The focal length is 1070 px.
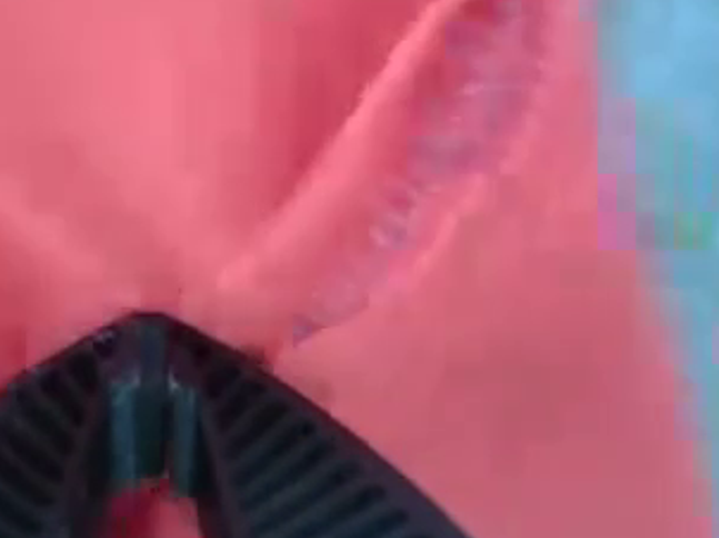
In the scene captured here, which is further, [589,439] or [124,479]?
[589,439]

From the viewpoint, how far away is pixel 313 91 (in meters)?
0.120

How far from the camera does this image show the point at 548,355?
136mm

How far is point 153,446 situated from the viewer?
0.121 meters

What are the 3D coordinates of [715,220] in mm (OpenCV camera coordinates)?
(44, -6, 139)

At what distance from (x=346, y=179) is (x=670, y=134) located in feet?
0.132

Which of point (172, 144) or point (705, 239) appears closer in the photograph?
point (172, 144)

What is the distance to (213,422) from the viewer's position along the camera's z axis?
113 mm

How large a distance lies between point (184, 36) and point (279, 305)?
0.034 m

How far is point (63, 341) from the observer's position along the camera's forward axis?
0.130m

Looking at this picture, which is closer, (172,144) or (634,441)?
(172,144)

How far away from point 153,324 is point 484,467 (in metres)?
0.046

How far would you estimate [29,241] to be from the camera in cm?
12.4

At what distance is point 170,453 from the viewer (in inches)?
4.79

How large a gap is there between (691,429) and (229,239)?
6.6cm

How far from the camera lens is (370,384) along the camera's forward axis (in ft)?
0.439

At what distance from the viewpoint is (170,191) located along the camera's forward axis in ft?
0.397

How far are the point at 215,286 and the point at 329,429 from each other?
25mm

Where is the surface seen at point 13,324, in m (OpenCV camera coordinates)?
(-0.042, 0.007, 0.128)

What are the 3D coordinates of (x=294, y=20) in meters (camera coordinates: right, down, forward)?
(-0.007, -0.027, 0.116)

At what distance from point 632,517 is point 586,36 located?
2.50 inches
